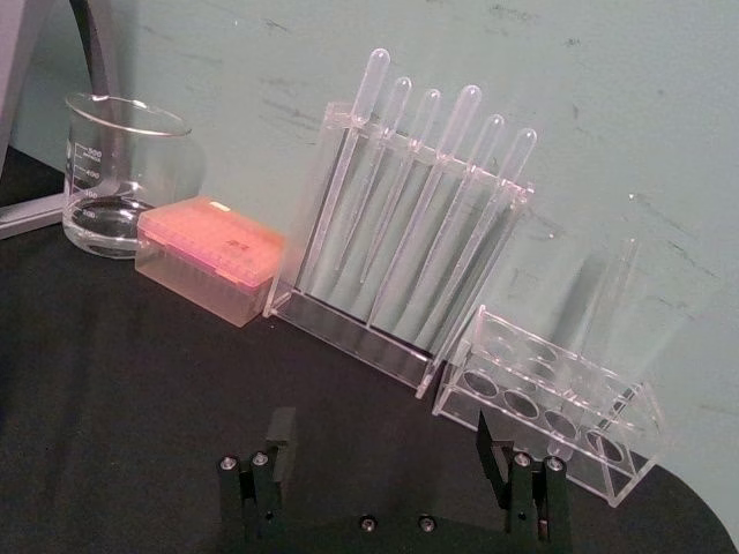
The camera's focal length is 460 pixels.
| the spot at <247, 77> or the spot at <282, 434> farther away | The spot at <247, 77>. |
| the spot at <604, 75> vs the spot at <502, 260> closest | The spot at <604, 75>. |
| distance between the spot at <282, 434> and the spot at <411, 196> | 27.9 cm. |
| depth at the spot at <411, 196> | 39.0 cm. |
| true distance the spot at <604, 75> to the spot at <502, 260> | 15.6 cm. |
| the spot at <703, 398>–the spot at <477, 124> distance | 30.0 cm. |
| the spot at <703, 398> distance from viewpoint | 38.1 cm. |
